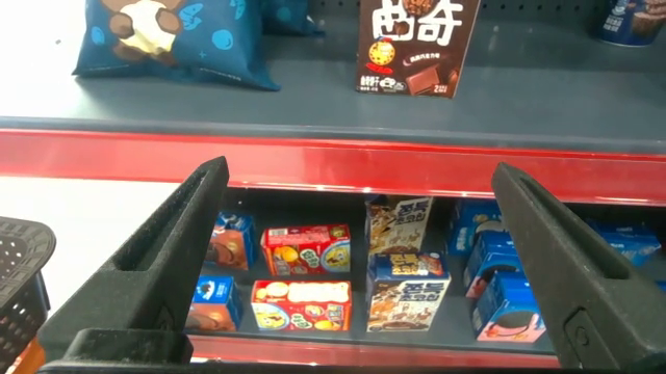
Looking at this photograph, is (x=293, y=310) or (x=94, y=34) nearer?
(x=94, y=34)

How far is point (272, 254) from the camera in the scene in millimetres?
615

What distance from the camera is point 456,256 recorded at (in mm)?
683

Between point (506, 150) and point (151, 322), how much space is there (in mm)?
270

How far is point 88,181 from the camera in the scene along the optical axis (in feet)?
1.002

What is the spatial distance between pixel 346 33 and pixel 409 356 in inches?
19.47

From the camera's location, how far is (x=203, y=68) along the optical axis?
30.4cm

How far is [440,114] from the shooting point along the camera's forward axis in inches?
11.55

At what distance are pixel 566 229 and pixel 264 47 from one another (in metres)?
0.381

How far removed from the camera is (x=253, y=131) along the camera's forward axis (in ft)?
0.912

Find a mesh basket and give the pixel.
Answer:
(21, 259)

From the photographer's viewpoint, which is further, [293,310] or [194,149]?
[293,310]

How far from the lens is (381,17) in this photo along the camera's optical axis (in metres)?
0.272

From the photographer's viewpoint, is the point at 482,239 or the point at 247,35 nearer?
the point at 247,35

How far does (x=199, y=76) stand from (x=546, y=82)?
345mm

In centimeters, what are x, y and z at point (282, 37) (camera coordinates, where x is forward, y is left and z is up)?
(42.0, 6.3, 19.0)

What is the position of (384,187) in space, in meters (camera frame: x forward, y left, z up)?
(0.281, -0.042, 0.003)

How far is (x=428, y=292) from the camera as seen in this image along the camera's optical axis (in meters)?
0.496
